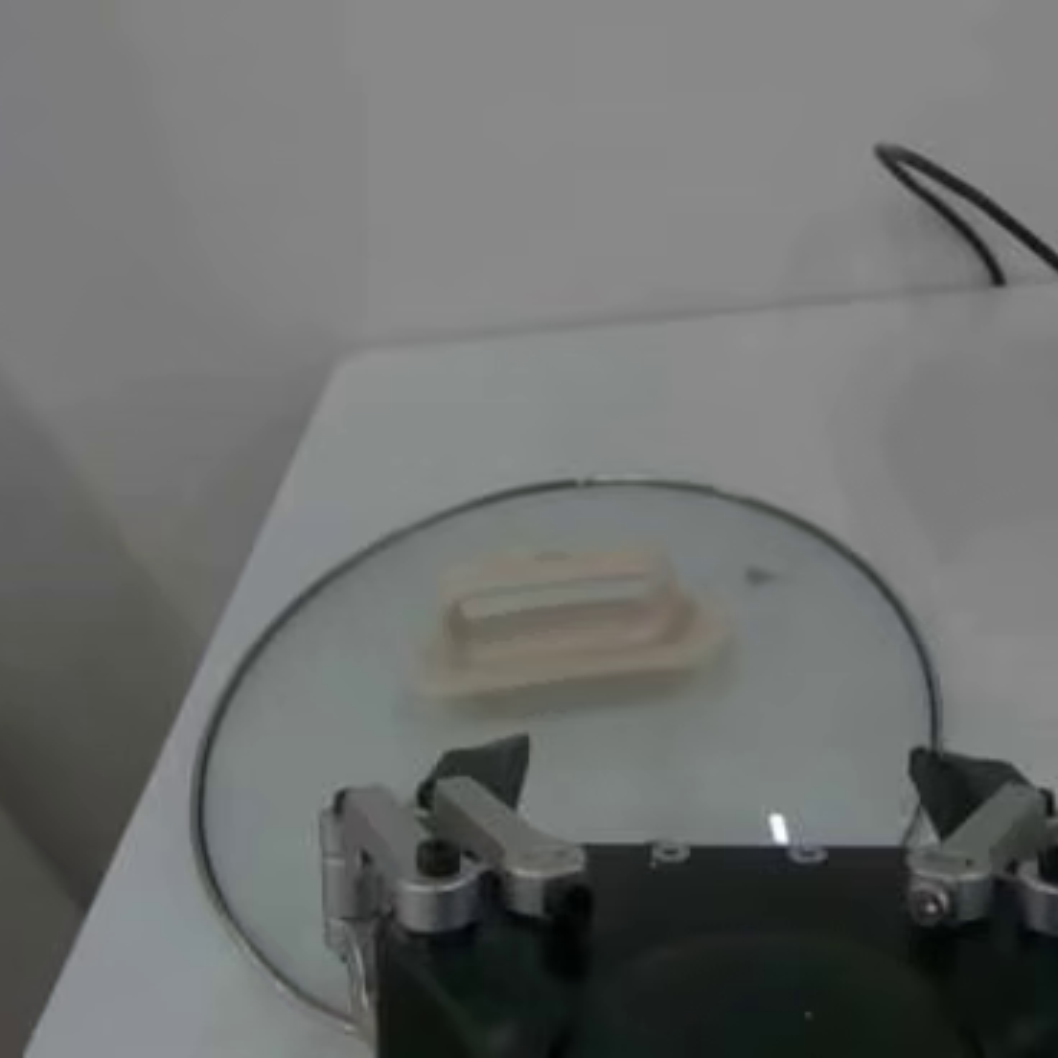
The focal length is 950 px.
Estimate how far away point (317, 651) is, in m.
0.40
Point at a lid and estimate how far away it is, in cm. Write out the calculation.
Location: (734, 748)
Opposite edges: (196, 829), (897, 603)
Apparent size = sqrt((897 - 196)^2 + (829 - 603)^2) = 737 px
True size ≈ 28.1 cm
Distance from the camera = focal length * true size / apparent size = 950 * 28.1 / 737 = 36.2 cm
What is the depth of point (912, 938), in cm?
14.3
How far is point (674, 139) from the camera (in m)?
0.57
